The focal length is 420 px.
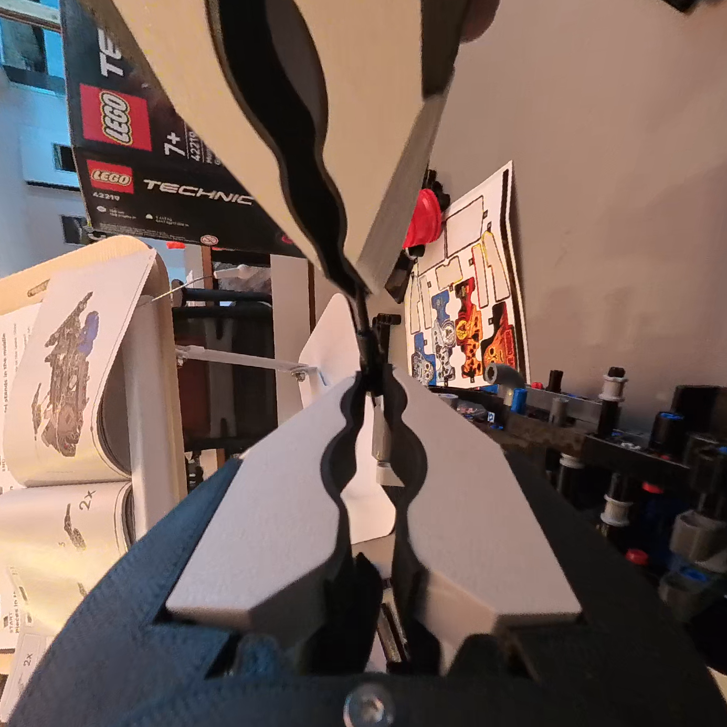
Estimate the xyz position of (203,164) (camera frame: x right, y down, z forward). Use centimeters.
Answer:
(-8.6, -10.5, 25.0)

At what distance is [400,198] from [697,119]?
120mm

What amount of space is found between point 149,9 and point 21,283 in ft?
1.345

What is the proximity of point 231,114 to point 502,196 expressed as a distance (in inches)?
6.42

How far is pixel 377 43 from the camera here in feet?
0.248

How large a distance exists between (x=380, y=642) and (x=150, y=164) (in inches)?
14.34

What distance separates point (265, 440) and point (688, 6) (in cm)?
19.3

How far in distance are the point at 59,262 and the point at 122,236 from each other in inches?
2.77

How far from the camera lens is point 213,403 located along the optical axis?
1.415 metres

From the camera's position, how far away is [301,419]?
106 mm

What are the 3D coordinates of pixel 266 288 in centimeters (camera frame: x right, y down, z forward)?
(-71.1, -51.3, 326.7)

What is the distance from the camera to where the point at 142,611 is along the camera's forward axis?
0.060 m

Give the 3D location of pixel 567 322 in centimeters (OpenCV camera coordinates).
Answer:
(9.0, -1.6, 18.9)

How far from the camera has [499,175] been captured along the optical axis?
0.747ft

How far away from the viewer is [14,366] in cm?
37.5

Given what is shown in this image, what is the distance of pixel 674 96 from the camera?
0.155 metres

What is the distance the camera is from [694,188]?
0.147 m

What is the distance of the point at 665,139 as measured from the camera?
0.157 meters
